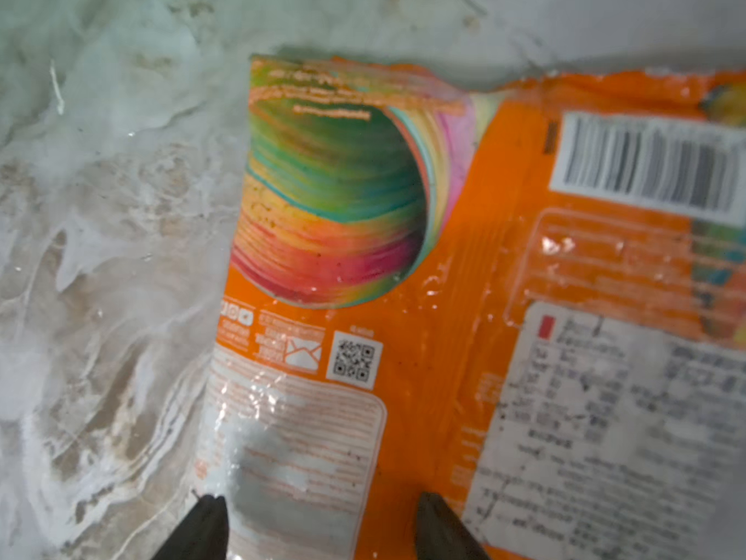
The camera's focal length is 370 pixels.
How much reach is still needed along the approach axis to get level with the end orange bag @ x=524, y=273, in mm? Use a full sentence. -> Projected onto the approach axis, the distance from the fingertips to the end orange bag comes to 15 mm.
The end orange bag — left of the gripper or not? -> nope
Tell me the up/down offset of the end orange bag relative to the end effector's line of sight in the wrist image. Answer in mm. Use a full sentence. -> The up/down move of the end effector in its own frame that lines it up with the end orange bag is 56 mm up.
